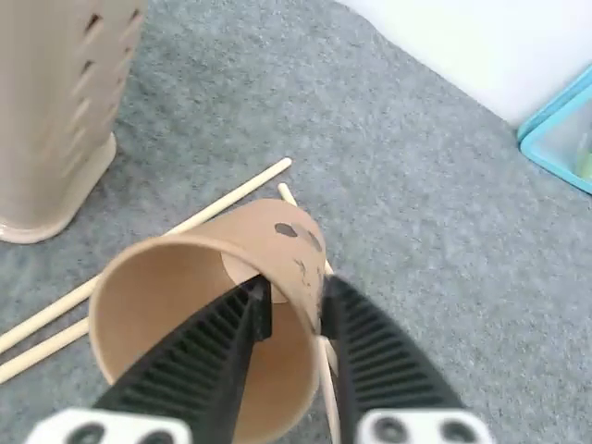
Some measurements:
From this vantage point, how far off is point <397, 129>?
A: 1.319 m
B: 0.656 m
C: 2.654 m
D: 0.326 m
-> D: 0.326 m
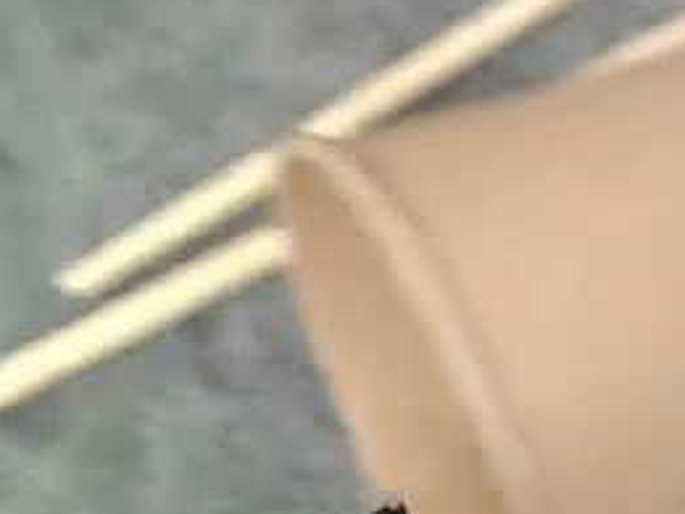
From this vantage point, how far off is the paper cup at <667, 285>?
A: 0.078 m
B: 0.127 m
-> B: 0.127 m
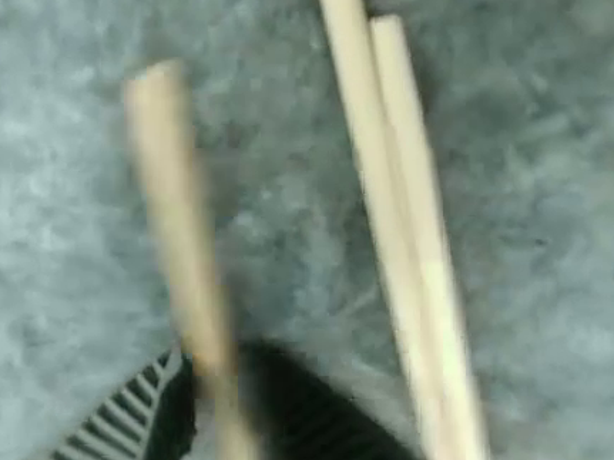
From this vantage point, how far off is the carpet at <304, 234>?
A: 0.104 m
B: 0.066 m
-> A: 0.104 m
